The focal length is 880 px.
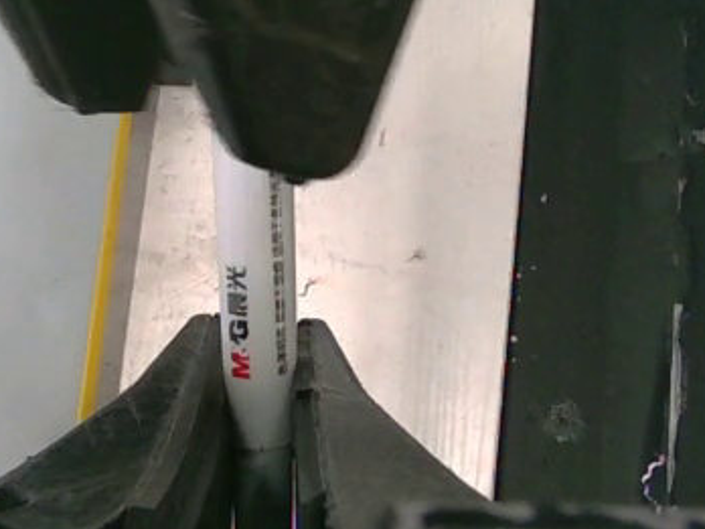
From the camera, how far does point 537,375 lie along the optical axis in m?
0.338

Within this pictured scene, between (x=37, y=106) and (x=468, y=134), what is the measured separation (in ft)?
0.550

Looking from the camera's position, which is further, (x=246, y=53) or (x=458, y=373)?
(x=458, y=373)

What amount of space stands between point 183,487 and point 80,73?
2.11 inches

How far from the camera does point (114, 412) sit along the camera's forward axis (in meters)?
0.099

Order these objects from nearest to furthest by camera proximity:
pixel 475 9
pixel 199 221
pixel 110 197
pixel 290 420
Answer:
pixel 290 420 → pixel 110 197 → pixel 199 221 → pixel 475 9

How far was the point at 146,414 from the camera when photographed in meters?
0.097

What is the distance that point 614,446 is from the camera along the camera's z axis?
33.5cm

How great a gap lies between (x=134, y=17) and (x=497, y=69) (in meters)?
0.274

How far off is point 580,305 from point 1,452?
0.216 m

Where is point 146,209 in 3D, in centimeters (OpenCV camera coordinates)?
(-8.1, -2.1, 34.0)

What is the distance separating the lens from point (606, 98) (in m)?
0.363

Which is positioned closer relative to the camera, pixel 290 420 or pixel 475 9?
pixel 290 420

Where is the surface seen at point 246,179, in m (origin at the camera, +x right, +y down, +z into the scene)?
(-0.013, -0.010, 0.105)

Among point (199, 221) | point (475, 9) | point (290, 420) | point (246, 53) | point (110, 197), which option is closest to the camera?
point (246, 53)

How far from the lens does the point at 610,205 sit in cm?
35.4

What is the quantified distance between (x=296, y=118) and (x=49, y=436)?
0.244 meters

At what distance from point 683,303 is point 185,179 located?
0.655 feet

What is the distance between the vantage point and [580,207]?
0.353m

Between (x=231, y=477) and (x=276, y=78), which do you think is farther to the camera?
(x=231, y=477)

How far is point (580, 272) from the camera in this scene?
348 mm

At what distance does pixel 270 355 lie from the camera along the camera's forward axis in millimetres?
112

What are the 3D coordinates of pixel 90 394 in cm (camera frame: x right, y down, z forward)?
(-9.3, 4.6, 30.5)
